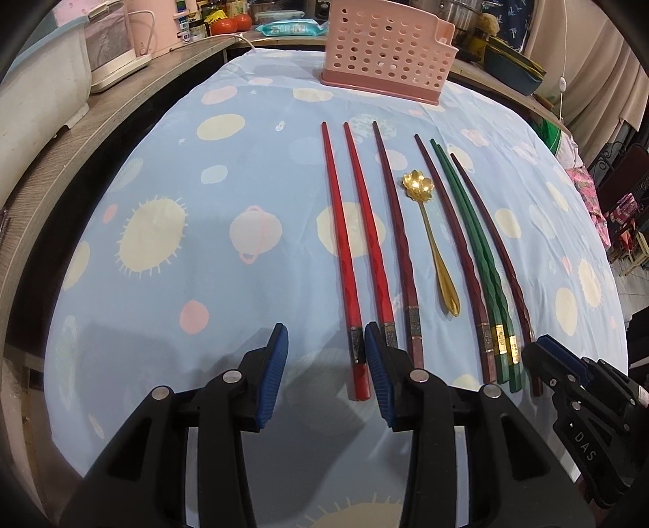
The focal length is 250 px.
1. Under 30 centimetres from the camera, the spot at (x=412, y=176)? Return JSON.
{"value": true}
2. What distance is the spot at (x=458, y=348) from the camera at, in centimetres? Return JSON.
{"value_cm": 13.0}
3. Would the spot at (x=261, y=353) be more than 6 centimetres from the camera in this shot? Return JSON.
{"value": true}
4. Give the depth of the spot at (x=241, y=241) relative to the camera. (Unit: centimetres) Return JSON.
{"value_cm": 15.3}
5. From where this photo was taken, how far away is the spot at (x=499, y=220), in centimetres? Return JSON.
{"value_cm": 18.6}
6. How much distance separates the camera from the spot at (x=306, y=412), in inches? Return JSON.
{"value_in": 4.3}
